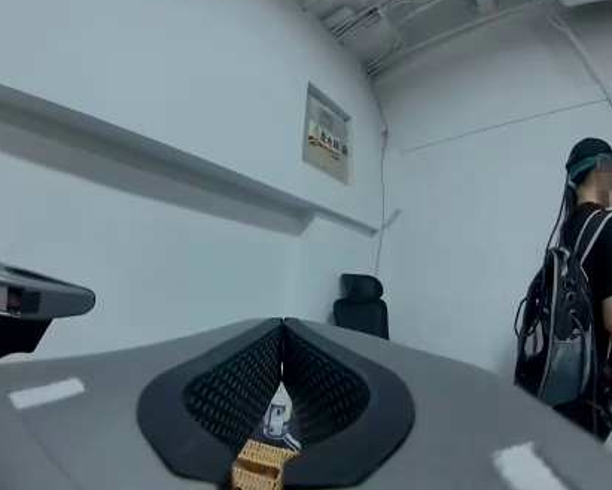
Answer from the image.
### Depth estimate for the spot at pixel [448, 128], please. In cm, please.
136.2 cm

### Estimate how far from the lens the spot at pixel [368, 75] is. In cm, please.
172.4 cm

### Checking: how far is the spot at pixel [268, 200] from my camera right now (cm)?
108.4 cm

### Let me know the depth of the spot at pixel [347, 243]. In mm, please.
1388 mm

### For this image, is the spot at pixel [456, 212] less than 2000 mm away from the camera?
Yes

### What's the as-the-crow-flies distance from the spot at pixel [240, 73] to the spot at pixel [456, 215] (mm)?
1495 mm

